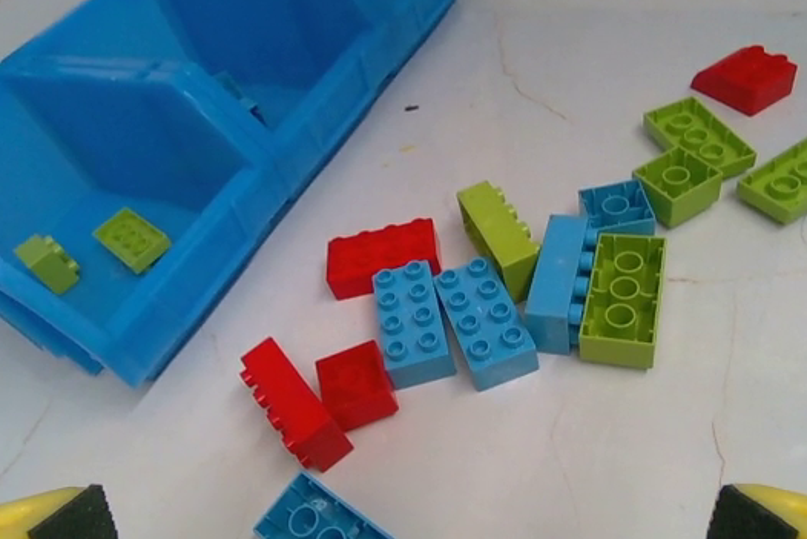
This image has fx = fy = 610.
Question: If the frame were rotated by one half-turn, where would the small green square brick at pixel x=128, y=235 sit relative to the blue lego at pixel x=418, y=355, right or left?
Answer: Right.

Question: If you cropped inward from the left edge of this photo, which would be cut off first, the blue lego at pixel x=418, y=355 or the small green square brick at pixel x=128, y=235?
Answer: The small green square brick.

